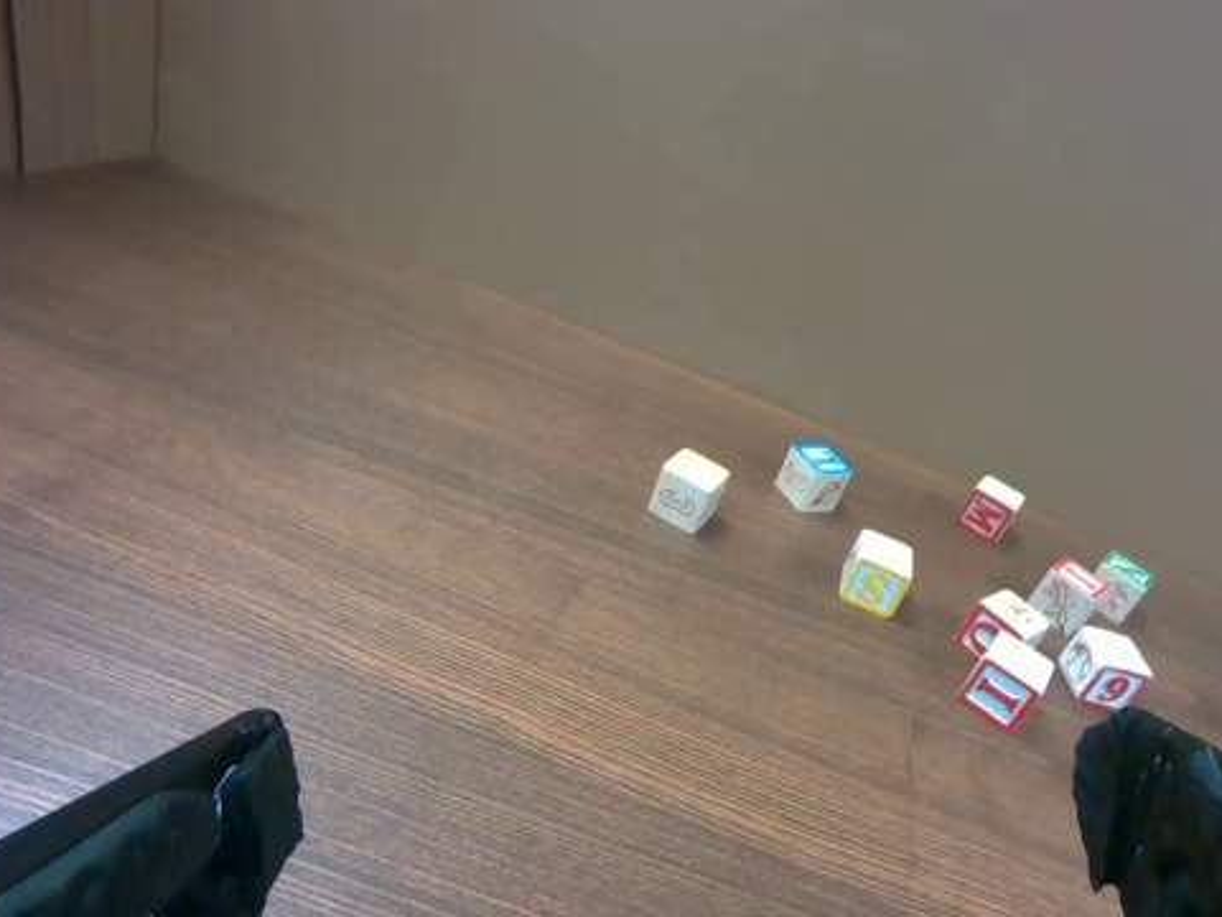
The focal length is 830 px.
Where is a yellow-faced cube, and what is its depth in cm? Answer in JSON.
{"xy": [879, 571], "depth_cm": 43.1}
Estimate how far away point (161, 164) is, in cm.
63.5
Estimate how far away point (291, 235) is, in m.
0.603
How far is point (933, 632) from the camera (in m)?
0.446
